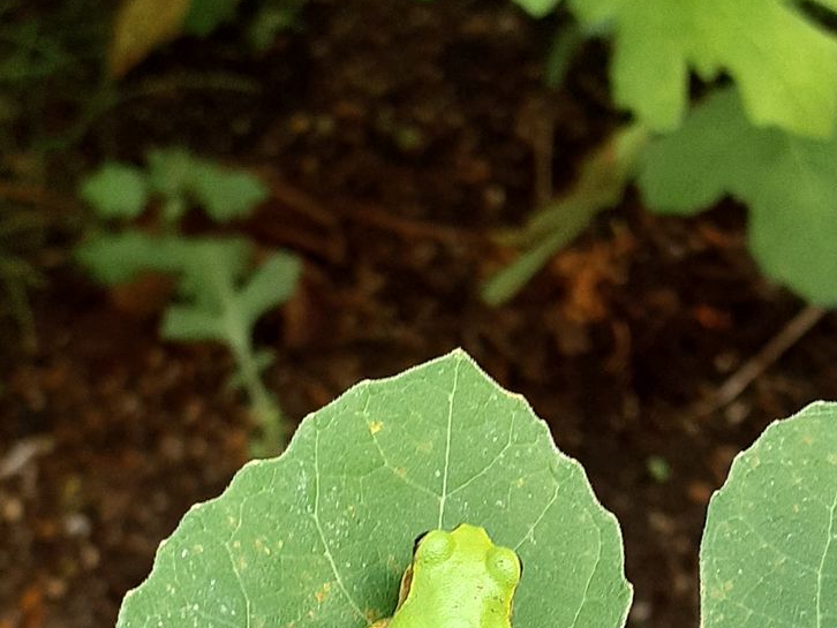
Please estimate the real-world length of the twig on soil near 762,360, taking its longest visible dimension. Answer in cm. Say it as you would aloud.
four centimetres
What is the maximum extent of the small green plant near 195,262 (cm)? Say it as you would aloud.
eight centimetres
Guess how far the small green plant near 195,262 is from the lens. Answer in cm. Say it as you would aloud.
forty-six centimetres
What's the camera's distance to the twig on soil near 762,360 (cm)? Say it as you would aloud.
forty-six centimetres
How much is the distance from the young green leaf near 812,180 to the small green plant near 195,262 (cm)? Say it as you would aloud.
fifteen centimetres
